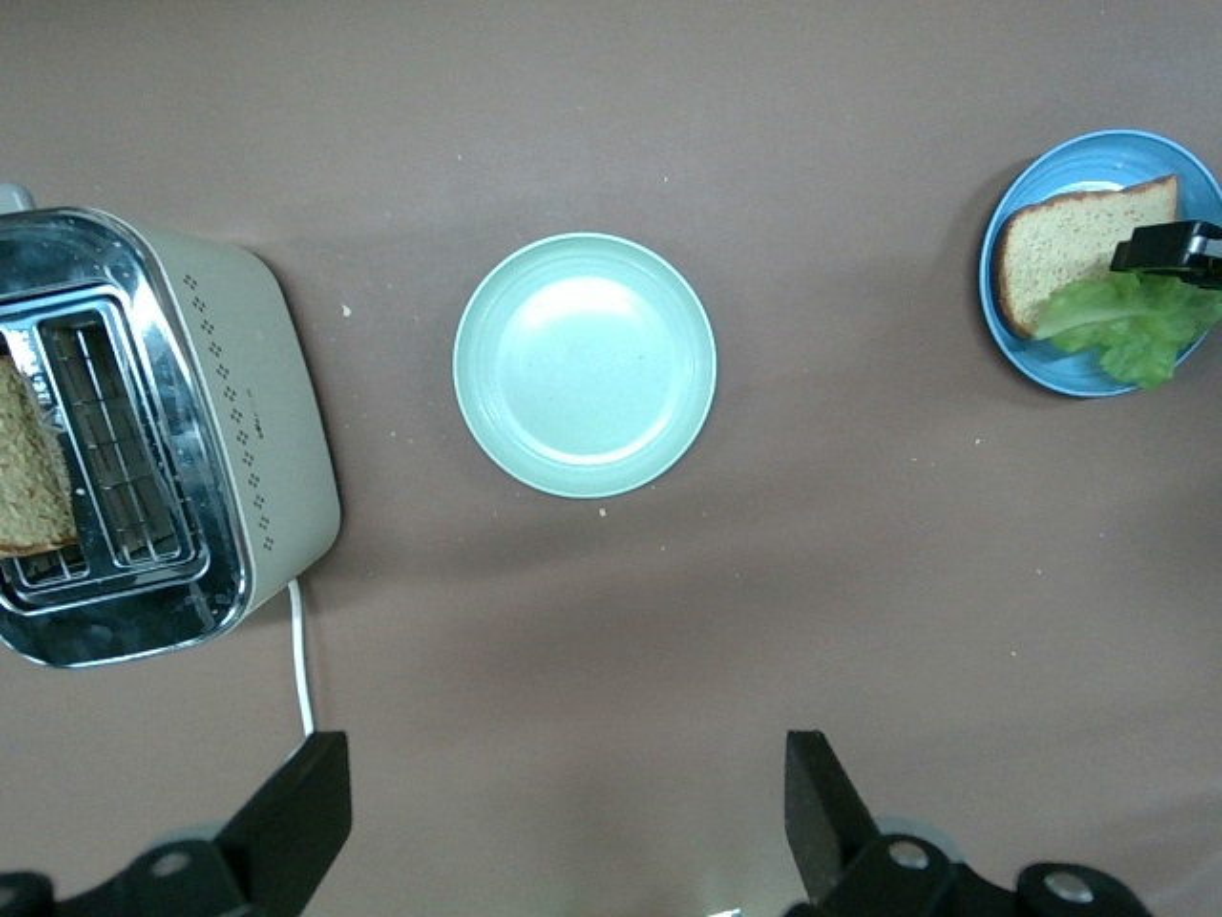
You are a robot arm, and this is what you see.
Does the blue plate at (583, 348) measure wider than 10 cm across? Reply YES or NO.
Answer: YES
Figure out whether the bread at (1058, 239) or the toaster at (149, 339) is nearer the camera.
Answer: The toaster
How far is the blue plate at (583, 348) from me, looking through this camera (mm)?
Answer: About 573 mm
